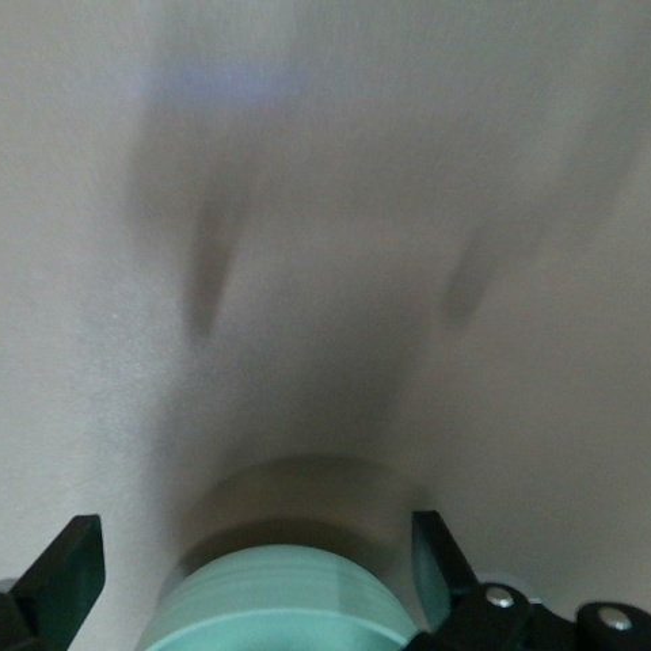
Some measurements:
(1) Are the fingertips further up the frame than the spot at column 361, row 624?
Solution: yes
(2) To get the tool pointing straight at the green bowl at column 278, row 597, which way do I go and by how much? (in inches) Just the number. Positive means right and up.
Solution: [0.2, -1.3]
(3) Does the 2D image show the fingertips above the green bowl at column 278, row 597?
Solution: yes
